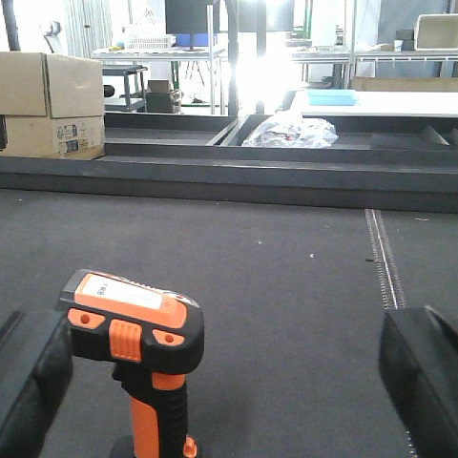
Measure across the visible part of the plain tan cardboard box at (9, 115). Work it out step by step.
Physical span ~ 22.4 cm
Endpoints: (9, 52), (9, 155)
Span in pixels = 155 - 52 = 103 px
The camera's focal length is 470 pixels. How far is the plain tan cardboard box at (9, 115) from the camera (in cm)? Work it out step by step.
Distance from the camera = focal length * physical span / span in pixels = 470 * 22.4 / 103 = 102.2 cm
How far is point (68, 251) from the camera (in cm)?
80.0
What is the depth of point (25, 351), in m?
0.094
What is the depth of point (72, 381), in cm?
51.6
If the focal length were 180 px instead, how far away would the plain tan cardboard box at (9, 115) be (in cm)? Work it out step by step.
Distance from the camera = focal length * physical span / span in pixels = 180 * 22.4 / 103 = 39.1 cm
